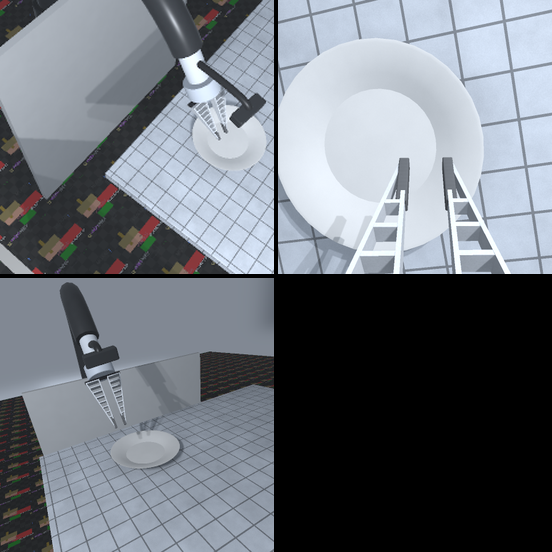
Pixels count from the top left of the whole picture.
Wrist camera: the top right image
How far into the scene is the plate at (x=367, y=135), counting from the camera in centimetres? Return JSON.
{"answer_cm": 25.1}
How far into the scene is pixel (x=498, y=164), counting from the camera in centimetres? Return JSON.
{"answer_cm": 24.1}
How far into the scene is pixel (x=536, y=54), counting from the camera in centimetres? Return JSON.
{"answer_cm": 22.8}
